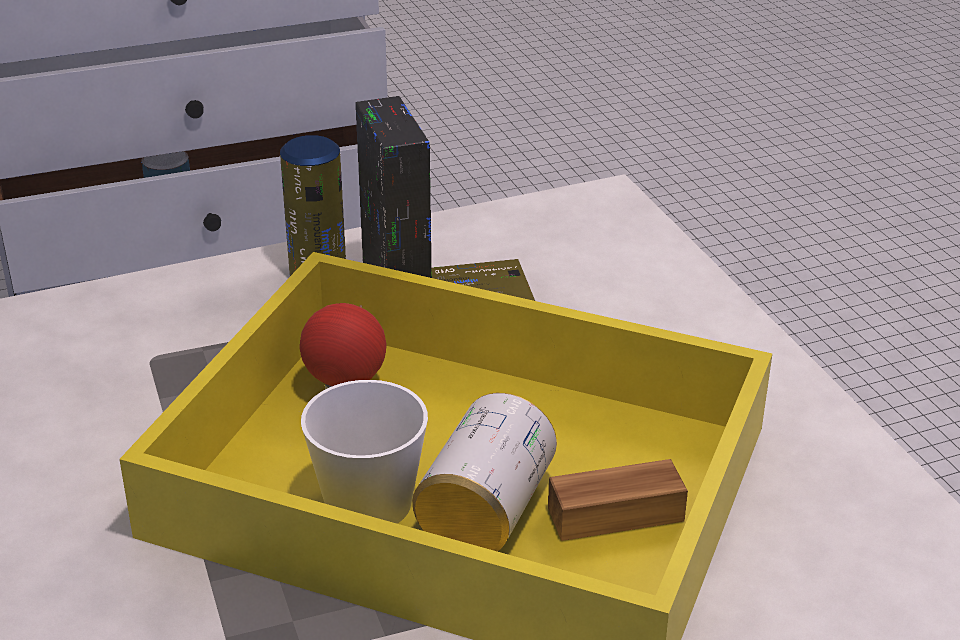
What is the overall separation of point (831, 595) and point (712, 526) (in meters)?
0.099

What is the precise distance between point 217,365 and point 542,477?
264 mm

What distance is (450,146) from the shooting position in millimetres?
3010

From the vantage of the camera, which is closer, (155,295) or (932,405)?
(155,295)

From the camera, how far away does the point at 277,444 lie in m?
1.165

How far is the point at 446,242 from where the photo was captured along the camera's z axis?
1.427 m

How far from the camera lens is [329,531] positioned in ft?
3.265

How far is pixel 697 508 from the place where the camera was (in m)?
0.998

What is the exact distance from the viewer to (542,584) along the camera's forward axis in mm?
945

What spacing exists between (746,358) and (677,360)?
0.056m

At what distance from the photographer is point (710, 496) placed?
1008 millimetres

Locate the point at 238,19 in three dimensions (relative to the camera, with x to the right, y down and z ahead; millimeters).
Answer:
(-362, -451, 2207)

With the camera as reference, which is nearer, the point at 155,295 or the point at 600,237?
the point at 155,295

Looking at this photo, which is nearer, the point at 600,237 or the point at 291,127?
the point at 600,237

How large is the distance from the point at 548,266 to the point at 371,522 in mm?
468

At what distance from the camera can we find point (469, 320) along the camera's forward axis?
1.228 metres

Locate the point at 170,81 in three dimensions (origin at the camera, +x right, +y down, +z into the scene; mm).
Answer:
(-460, -355, 2188)
